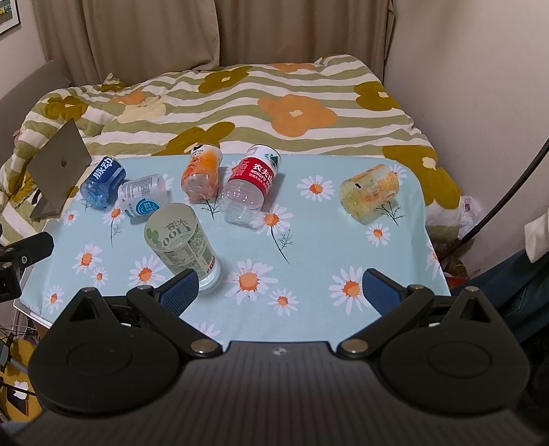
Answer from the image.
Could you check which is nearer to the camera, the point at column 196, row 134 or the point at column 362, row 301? point at column 362, row 301
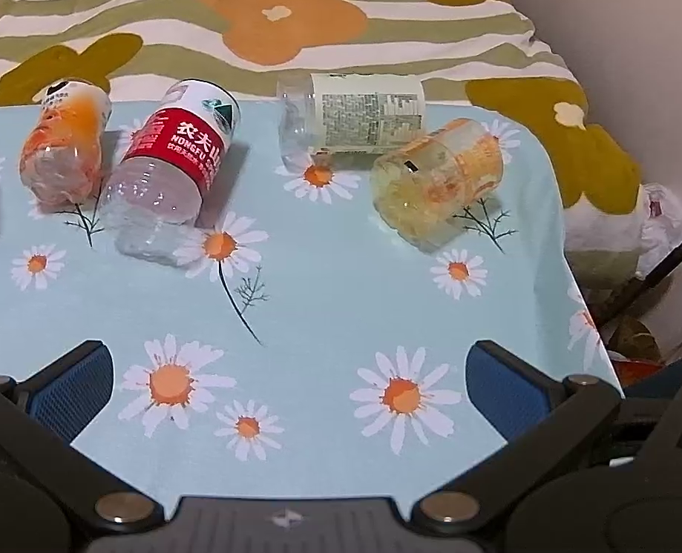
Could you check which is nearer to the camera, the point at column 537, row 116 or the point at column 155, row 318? point at column 155, row 318
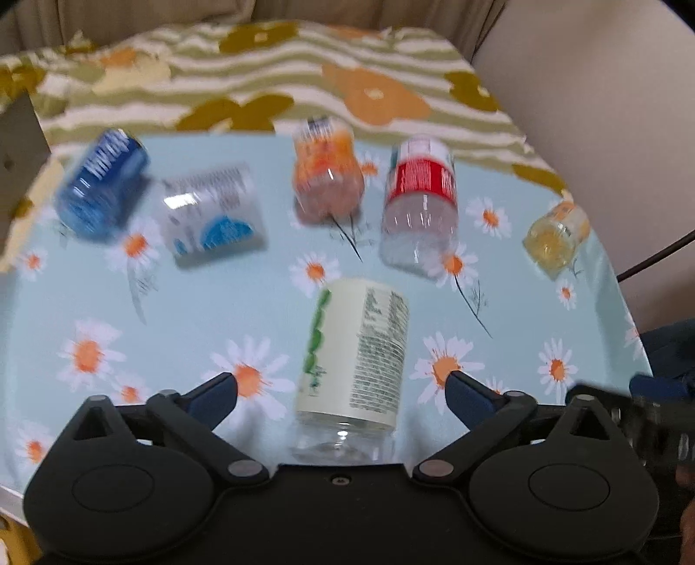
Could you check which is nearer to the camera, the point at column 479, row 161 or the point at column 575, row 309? point at column 575, row 309
